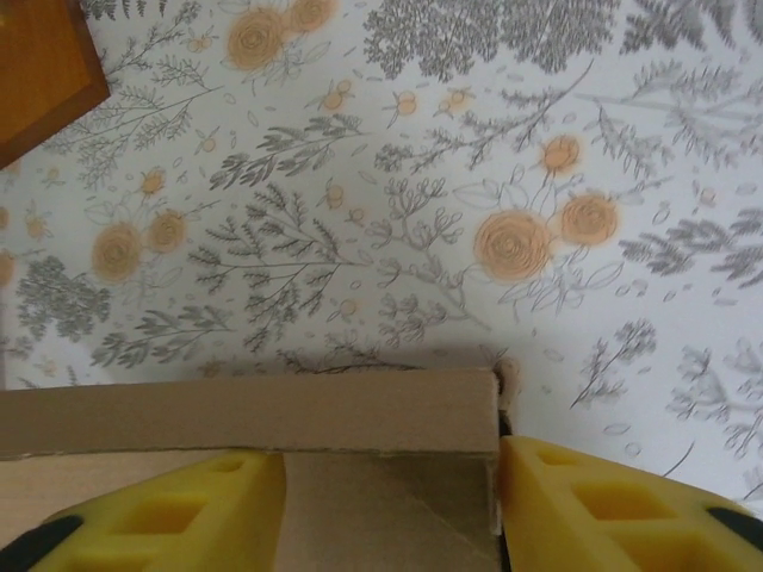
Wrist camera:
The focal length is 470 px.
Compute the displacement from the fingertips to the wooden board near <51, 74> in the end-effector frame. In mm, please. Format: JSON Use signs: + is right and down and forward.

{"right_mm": -238, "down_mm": -69, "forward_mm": 295}

